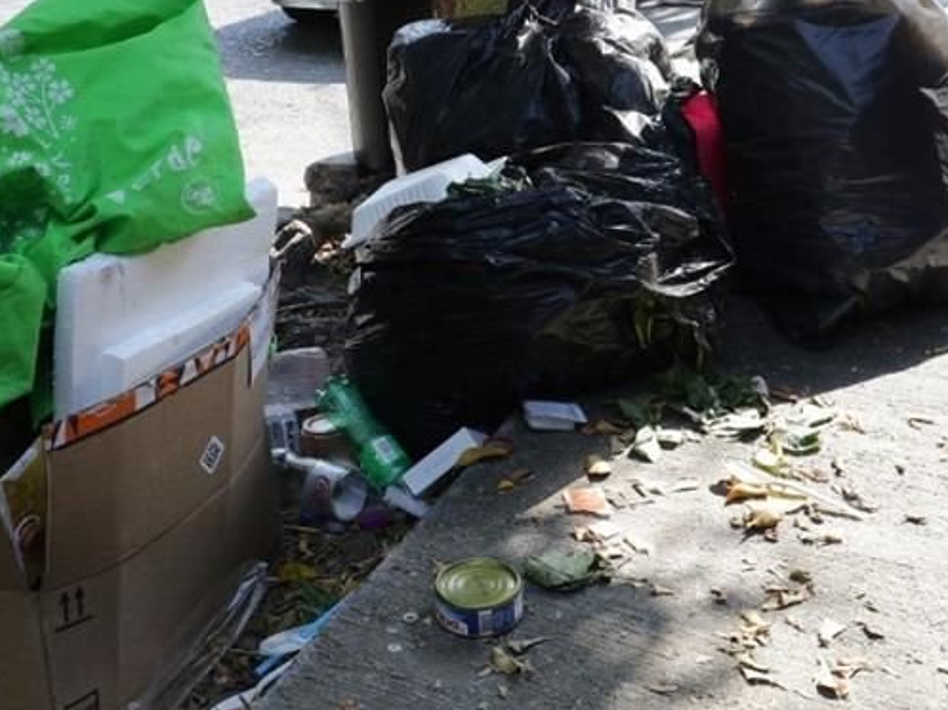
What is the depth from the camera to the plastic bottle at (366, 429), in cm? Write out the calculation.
Opposite edges: (326, 385), (400, 484)
Real size parallel to the image plane ≈ 26.9 cm
Size in pixels = √((400 − 326)² + (484 − 385)²) = 124 px
Focal length ≈ 1410 px
Distance = focal length × real size ÷ size in pixels = 1410 × 26.9 ÷ 124 = 305.9 cm
